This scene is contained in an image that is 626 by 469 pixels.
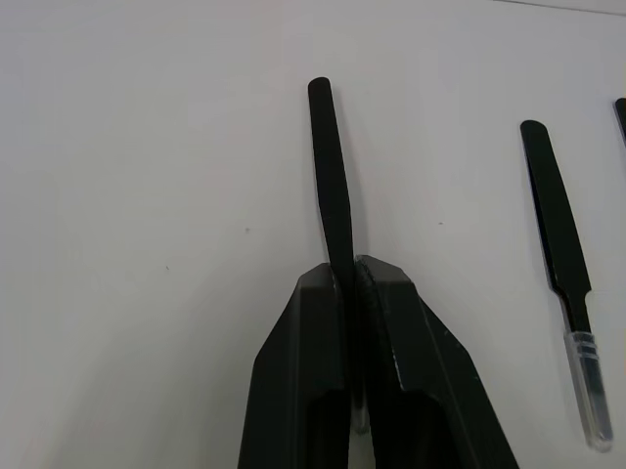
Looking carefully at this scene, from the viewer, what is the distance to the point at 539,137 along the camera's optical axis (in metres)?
0.134

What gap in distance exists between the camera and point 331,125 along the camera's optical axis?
0.421 feet

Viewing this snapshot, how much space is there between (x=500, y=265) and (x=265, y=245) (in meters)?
0.068

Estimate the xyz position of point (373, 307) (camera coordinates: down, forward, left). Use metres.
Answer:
(0.014, 0.074, -0.012)

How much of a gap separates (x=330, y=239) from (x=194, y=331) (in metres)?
0.043

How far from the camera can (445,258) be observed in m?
0.112

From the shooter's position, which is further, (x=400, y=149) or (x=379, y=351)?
(x=400, y=149)

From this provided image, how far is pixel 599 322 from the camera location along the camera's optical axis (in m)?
0.102

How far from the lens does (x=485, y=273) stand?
4.34 inches

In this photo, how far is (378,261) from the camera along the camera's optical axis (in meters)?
0.093

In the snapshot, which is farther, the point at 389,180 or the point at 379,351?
the point at 389,180

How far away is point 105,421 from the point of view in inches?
3.53

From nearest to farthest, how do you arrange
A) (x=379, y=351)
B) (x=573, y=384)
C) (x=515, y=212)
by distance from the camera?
(x=379, y=351) → (x=573, y=384) → (x=515, y=212)

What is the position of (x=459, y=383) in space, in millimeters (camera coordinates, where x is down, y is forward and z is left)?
(24, 60, -23)

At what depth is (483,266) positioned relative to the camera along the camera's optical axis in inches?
4.38

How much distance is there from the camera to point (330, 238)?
0.340ft

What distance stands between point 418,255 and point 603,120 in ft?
0.334

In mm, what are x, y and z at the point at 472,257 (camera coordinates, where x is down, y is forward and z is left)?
(7, 113, -47)

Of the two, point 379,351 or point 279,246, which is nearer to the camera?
point 379,351

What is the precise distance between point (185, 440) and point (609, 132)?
174 millimetres

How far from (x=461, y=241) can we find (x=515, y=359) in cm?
3.5

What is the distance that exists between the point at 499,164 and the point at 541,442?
86 millimetres

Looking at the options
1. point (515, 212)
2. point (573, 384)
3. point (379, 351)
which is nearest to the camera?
point (379, 351)
